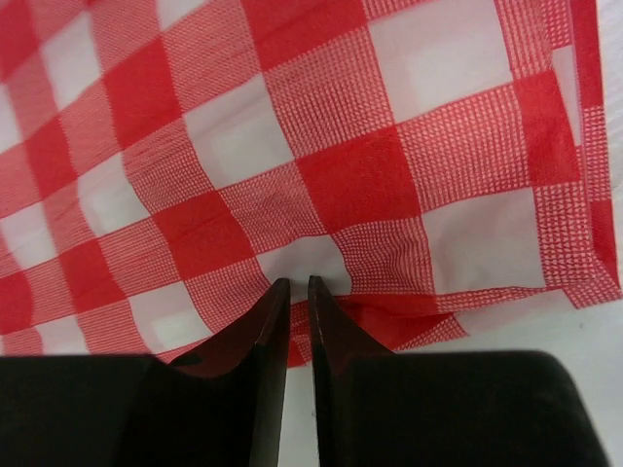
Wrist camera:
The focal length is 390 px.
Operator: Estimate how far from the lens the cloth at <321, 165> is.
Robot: 12.3 cm.
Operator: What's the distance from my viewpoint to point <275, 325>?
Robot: 10.2 cm.
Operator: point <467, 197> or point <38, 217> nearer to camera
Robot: Point <467, 197>.
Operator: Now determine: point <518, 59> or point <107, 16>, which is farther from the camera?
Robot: Point <107, 16>.
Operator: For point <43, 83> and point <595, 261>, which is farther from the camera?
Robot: Point <43, 83>.
